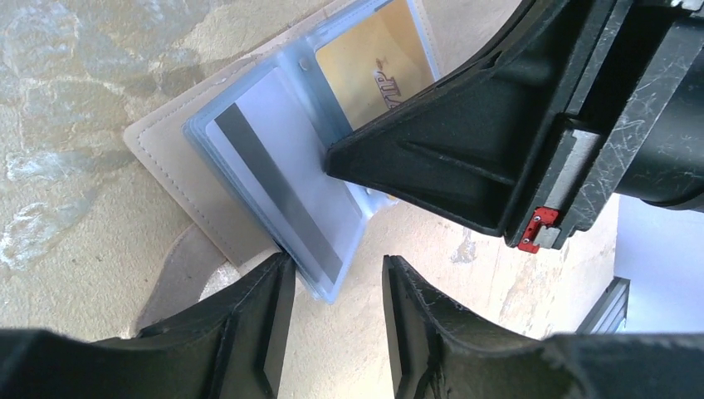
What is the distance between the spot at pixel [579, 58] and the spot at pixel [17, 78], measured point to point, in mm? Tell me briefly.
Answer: ~171 mm
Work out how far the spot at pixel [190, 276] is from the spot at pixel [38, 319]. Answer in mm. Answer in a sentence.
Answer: That's roughly 48 mm.
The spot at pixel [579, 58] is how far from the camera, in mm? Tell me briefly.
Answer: Close to 110 mm.
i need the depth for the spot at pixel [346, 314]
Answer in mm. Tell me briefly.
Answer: 208 mm or so.
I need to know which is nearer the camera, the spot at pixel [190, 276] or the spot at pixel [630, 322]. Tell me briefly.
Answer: Should be the spot at pixel [190, 276].
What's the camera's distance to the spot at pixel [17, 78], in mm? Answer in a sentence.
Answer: It's 106 mm away.
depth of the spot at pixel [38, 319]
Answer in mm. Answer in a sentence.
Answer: That's 119 mm.
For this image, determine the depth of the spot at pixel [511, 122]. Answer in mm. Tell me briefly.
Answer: About 133 mm from the camera.
